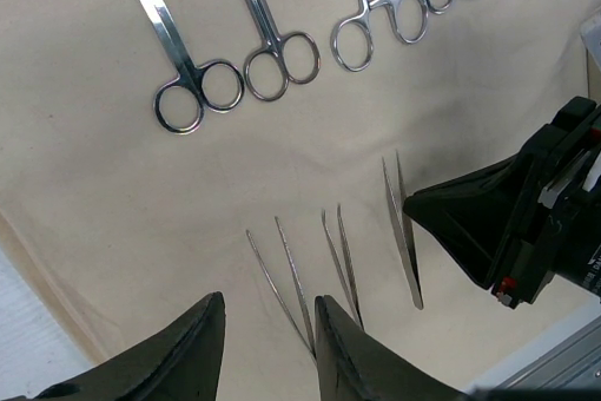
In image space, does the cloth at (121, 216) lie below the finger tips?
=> No
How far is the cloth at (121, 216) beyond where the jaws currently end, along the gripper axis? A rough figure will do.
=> Approximately 0.10 meters
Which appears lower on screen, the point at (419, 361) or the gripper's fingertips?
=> The point at (419, 361)
